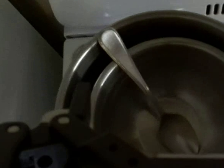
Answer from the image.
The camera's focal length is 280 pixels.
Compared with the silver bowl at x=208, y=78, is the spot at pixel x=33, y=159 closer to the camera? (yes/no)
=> yes
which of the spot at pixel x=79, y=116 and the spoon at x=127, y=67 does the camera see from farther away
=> the spoon at x=127, y=67
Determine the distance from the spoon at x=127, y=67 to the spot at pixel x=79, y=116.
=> approximately 18.7 centimeters
